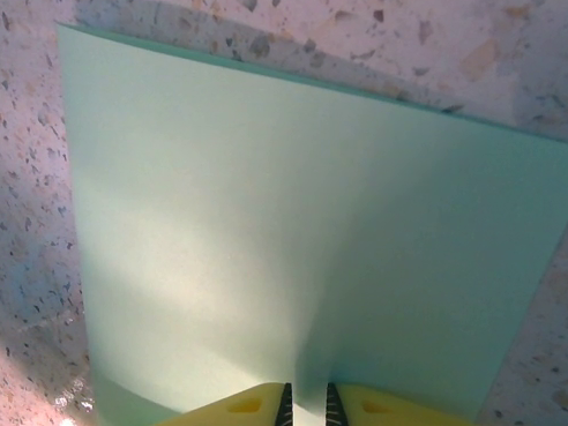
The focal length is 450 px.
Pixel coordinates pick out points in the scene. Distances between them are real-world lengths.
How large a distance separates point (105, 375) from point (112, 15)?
96 millimetres

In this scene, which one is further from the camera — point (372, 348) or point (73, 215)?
point (73, 215)

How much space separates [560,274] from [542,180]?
0.57 inches

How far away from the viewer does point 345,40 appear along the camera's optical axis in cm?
6.9

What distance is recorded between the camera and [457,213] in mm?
66

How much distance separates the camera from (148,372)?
0.119 m

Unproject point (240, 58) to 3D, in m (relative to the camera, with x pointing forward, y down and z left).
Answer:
(0.079, -0.026, 0.007)

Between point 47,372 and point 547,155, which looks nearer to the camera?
point 547,155

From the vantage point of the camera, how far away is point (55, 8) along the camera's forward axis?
0.098 metres

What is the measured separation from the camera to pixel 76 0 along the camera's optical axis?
0.095 metres

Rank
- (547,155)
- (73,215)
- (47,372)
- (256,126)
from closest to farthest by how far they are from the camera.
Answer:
(547,155) → (256,126) → (73,215) → (47,372)

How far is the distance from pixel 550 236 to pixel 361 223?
0.028 m

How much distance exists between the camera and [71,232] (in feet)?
0.393

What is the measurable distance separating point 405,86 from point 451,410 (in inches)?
2.20

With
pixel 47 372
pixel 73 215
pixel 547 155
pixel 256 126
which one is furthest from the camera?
pixel 47 372

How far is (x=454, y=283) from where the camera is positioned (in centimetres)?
7.0

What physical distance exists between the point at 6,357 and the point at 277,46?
155 millimetres

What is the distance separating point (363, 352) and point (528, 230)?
0.037 metres

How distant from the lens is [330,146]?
73 mm

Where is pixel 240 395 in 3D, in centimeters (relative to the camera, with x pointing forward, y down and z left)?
(8.0, 3.3, 0.8)

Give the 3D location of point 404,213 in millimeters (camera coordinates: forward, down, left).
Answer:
(70, 0, -19)

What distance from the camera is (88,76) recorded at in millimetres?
97

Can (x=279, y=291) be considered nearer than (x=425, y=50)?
No
